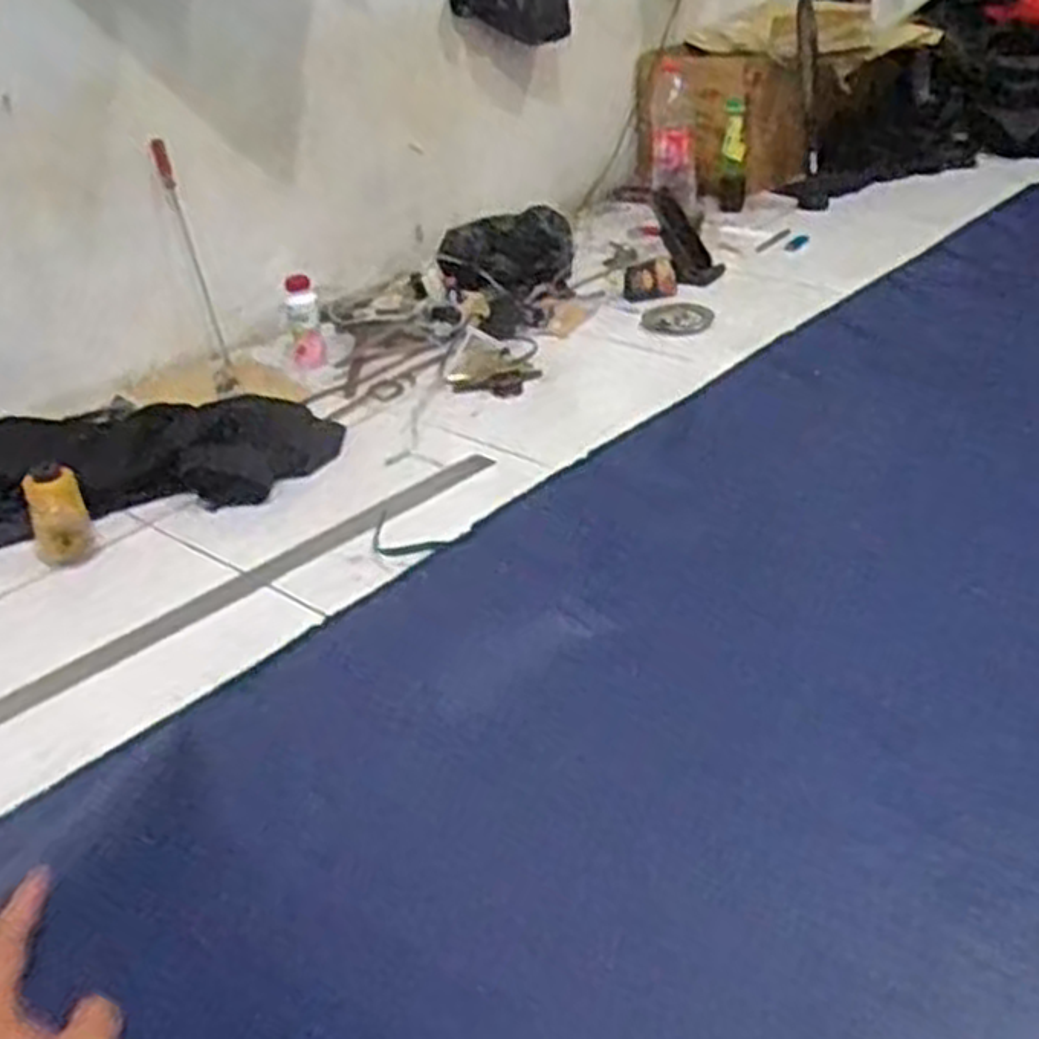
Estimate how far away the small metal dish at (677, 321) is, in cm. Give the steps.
Edges: (639, 319), (714, 319)
Real size: about 12.6 cm
Apparent size = 714 - 639 = 75 px
Focal length: about 1130 px
Depth = focal length * real size / apparent size = 1130 * 12.6 / 75 = 189.8 cm
